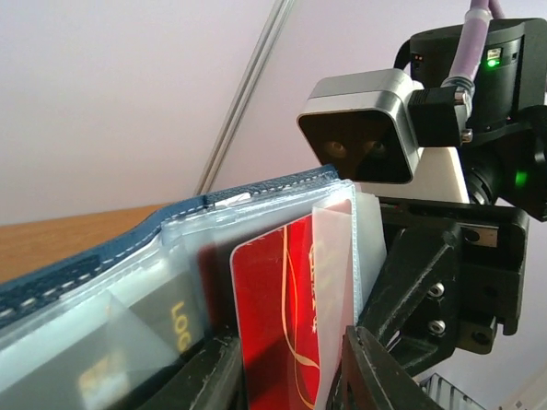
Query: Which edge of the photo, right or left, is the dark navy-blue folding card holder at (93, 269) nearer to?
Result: Left
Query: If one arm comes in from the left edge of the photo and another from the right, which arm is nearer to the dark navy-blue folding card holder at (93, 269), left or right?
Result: Left
